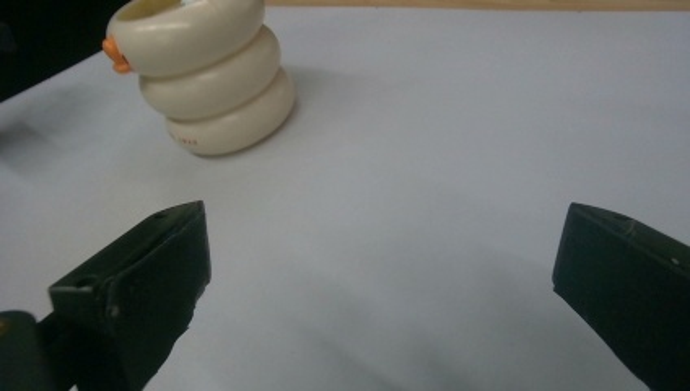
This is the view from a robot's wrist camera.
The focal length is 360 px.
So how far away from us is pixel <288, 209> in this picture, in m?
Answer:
I'd estimate 0.209 meters.
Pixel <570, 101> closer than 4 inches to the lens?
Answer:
no
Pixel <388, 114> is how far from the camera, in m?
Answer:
Close to 0.251 meters.
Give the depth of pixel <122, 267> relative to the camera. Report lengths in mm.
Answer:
About 59 millimeters from the camera.
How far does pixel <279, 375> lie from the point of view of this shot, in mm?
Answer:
145 millimeters or so.
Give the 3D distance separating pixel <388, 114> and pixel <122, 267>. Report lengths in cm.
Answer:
Looks like 21.5 centimeters.
